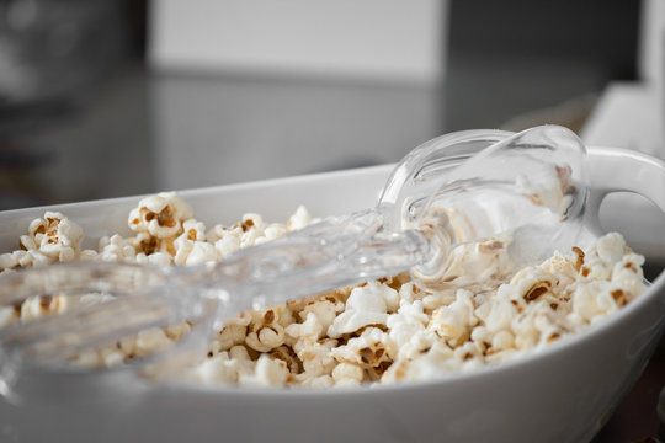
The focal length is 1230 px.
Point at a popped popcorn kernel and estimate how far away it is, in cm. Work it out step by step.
Location: (160, 215)
Edges: (128, 222), (191, 209)
Size in pixels = sqrt((191 - 128)^2 + (222 - 209)^2) = 64 px
True size: about 2.9 cm
Depth = focal length * true size / size in pixels = 1230 * 2.9 / 64 = 55.7 cm
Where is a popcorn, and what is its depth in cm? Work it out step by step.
Location: (363, 309)
Edges: (329, 335), (392, 288)
Size in pixels = sqrt((392 - 329)^2 + (335 - 288)^2) = 79 px
True size: about 3.2 cm
Depth = focal length * true size / size in pixels = 1230 * 3.2 / 79 = 49.8 cm
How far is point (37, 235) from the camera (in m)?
0.536
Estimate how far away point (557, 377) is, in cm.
43.4
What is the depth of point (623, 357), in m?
0.457
